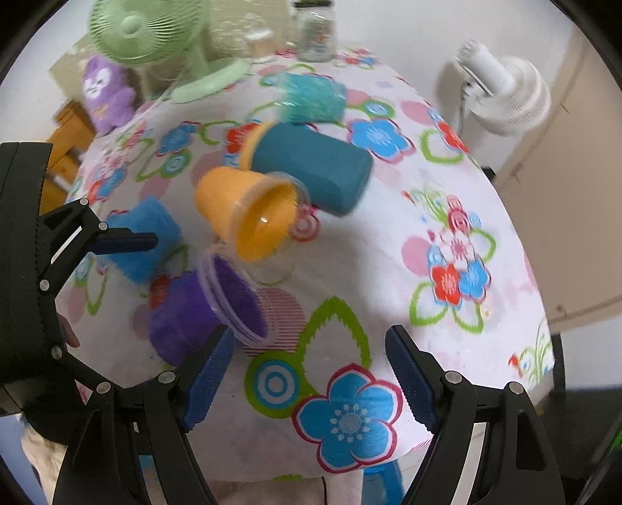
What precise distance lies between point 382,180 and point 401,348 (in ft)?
0.607

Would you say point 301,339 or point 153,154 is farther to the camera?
point 153,154

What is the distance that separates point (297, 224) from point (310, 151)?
67 millimetres

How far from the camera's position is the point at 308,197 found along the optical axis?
195mm

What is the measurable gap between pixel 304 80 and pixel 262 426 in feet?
1.128

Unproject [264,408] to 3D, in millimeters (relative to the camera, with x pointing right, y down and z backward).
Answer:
(-36, 115, -165)

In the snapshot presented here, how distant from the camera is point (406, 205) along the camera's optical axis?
215 mm

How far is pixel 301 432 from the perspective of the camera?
156mm

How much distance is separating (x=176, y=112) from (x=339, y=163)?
0.366 meters

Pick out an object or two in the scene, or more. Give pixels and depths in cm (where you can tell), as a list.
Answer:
- blue cup (166, 223): 18.7 cm
- teal cylinder (315, 171): 17.8 cm
- teal cup (311, 97): 21.8 cm
- jar (315, 27)
- purple plush (104, 93)
- green fan (155, 35)

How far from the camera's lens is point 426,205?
21.4 cm

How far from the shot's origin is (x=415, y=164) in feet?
0.765

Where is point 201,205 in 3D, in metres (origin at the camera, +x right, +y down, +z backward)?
(-0.091, -0.050, -0.182)

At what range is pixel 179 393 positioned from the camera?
6.6cm

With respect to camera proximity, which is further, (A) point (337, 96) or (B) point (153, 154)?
(B) point (153, 154)

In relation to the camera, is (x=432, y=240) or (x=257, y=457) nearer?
(x=257, y=457)

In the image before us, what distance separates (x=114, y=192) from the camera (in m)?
0.268

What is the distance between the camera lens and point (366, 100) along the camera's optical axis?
0.921ft
